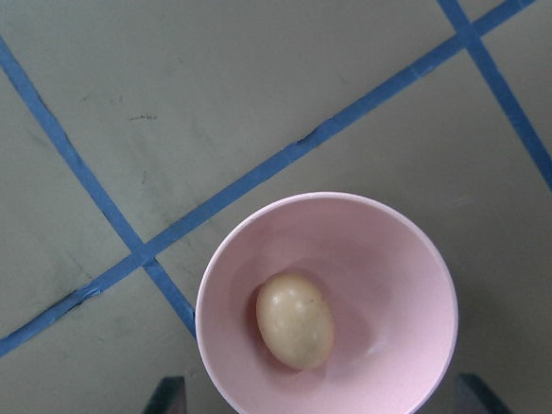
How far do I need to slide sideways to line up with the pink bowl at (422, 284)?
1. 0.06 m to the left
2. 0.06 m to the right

2

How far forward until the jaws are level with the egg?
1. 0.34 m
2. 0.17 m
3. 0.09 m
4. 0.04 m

3

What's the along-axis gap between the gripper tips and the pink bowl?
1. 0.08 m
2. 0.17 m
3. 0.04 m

1

